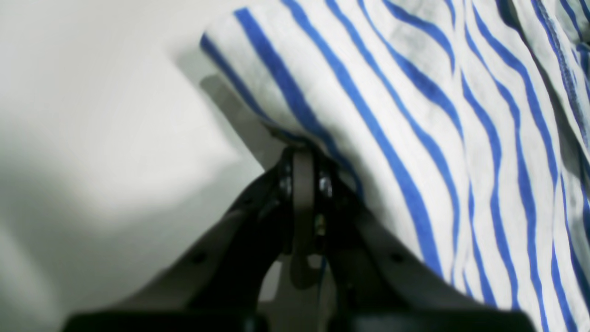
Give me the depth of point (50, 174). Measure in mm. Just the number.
95

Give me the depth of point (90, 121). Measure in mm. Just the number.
101

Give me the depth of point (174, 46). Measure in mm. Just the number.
112

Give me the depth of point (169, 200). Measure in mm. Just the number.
106

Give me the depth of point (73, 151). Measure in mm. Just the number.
98

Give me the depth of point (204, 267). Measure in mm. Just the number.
59

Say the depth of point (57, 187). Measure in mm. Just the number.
96

